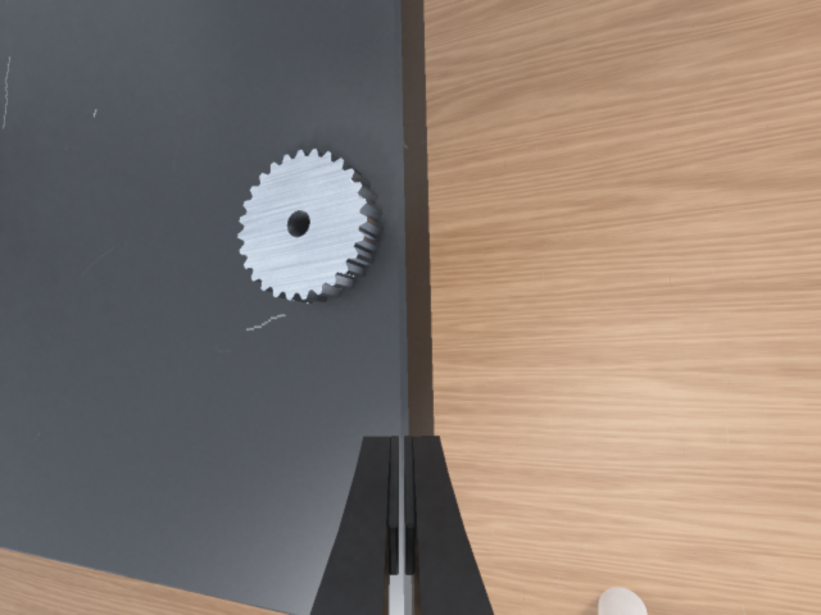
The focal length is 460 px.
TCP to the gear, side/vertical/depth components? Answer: left 1.0 inches, up 0.6 inches, forward 3.6 inches
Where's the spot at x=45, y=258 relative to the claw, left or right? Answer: left
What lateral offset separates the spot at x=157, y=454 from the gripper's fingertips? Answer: left 4.2 inches
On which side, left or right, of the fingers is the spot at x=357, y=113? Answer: left
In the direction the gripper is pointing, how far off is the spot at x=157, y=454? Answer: 3.4 inches
